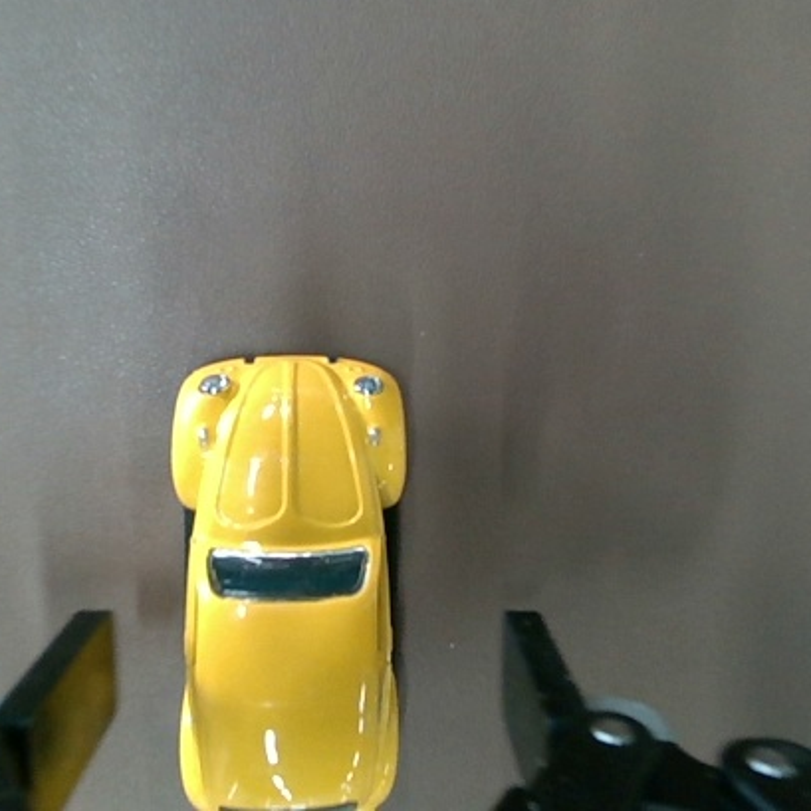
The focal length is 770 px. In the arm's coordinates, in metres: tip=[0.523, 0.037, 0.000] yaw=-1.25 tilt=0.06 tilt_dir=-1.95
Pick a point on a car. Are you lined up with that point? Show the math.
Car: pixel (292, 595)
Going straight down, the gripper lands at: (308, 634)
Gap right in the image ≈ -0.002 m
Gap up in the image ≈ 0.019 m
Image right, in the arm's axes = (cos(yaw), sin(yaw)) = (cos(-1.25), sin(-1.25)) = (0.315, -0.949)
Image up, in the arm's axes = (-sin(yaw), cos(yaw)) = (0.949, 0.315)
Move = gap right · image right + gap up · image up = -0.002 · (0.315, -0.949) + 0.019 · (0.949, 0.315) = (0.017, 0.008) m
Goal = tip + move = (0.523, 0.037) + (0.017, 0.008) = (0.540, 0.045) m
Distance to move = √(0.017² + 0.008²) = 0.019 m
Lined up (within 0.02 m)? 0.019 < 0.02, so yes
